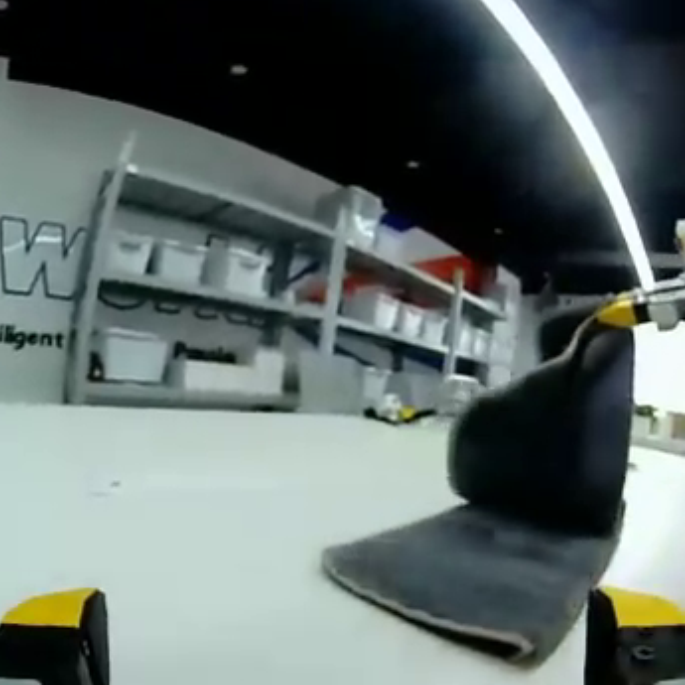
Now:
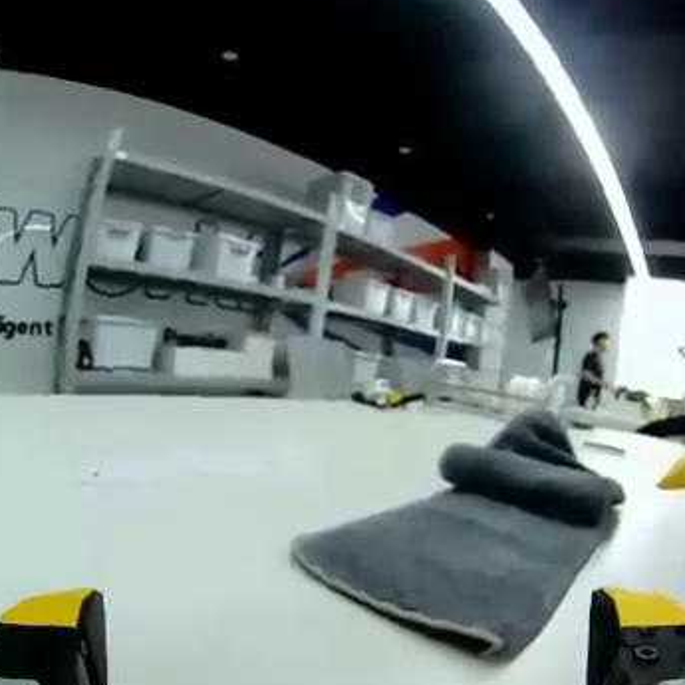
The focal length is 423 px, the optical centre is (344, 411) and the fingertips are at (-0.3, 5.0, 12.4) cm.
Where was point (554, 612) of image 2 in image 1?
[577, 620]
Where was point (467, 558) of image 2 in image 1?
[488, 568]
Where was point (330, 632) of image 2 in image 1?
[347, 638]
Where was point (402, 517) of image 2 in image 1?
[421, 529]
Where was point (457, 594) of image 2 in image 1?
[481, 602]
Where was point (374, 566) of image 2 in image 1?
[400, 576]
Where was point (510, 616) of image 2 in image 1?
[534, 623]
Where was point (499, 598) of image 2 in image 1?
[522, 606]
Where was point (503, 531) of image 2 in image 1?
[522, 542]
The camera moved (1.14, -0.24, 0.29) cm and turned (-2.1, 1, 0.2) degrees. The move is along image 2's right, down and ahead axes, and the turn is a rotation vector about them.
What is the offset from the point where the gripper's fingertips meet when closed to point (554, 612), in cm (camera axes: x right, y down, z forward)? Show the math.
Same point in image 1: (577, 620)
Lens distortion: too large to triangulate
Estimated depth ~ 22.1 cm
Right of the camera ~ 13.3 cm
Down from the camera ~ 12.7 cm
Offset = (right, down, depth) - fingertips = (13.3, 12.7, 22.1) - (-0.3, 5.0, 12.4) = (13.6, 7.7, 9.7) cm
Is that point where the fingertips would close? no
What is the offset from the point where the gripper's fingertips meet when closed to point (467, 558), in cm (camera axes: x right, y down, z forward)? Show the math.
Same point in image 1: (488, 568)
Lens distortion: too large to triangulate
Estimated depth ~ 28.2 cm
Right of the camera ~ 8.9 cm
Down from the camera ~ 10.6 cm
Offset = (right, down, depth) - fingertips = (8.9, 10.6, 28.2) - (-0.3, 5.0, 12.4) = (9.2, 5.6, 15.8) cm
Is that point where the fingertips would close? no
